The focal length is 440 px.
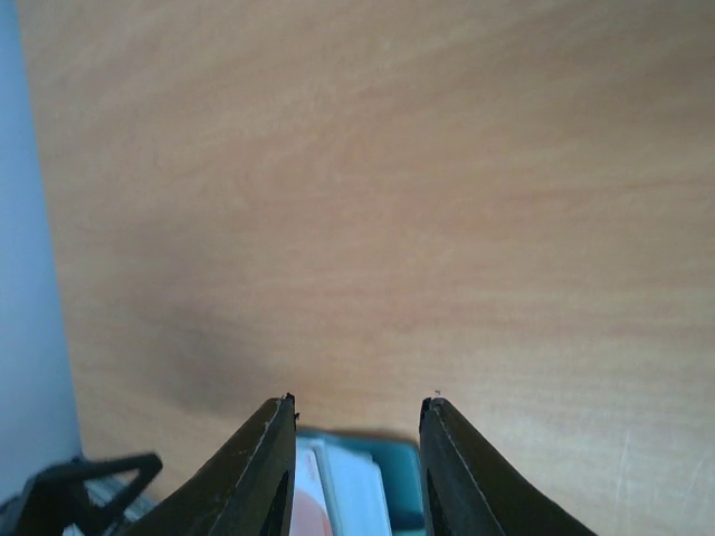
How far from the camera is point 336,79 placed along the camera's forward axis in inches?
10.44

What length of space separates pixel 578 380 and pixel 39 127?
68.4cm

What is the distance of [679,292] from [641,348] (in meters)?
0.028

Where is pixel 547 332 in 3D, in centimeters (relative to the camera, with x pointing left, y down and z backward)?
(-9.2, 3.2, -20.8)

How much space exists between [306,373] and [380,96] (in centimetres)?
19.2

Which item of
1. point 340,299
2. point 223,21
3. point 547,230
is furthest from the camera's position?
point 223,21

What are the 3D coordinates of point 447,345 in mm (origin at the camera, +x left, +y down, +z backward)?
(-51, 45, -242)

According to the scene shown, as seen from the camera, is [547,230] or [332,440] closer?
[547,230]

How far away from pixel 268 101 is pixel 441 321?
0.624 ft

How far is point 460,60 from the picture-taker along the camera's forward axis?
216 mm

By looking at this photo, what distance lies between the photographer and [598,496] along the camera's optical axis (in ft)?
0.666

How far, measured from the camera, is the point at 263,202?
12.61 inches

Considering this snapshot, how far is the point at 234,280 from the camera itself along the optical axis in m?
0.355

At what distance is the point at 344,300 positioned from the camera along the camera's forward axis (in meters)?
0.284

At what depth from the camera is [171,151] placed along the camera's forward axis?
38.8 cm

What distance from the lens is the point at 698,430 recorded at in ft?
0.577

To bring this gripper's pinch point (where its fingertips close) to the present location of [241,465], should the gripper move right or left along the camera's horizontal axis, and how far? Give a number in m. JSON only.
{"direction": "left", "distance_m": 0.017}

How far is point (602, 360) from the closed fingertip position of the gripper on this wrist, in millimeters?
148

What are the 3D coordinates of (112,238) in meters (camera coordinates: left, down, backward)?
(0.268, -0.029, -0.484)

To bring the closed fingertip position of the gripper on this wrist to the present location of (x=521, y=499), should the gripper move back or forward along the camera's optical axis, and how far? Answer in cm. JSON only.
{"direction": "back", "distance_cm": 4.0}

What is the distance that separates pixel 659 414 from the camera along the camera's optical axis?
183mm

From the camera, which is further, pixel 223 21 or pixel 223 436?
pixel 223 436

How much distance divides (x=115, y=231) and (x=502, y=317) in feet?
1.395

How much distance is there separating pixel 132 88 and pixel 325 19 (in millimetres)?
248

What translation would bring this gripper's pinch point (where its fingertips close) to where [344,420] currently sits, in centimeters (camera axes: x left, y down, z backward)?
(0.7, 7.2, -20.3)

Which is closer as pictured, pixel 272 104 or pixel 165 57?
pixel 272 104

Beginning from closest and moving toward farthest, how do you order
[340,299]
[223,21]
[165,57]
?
[340,299], [223,21], [165,57]
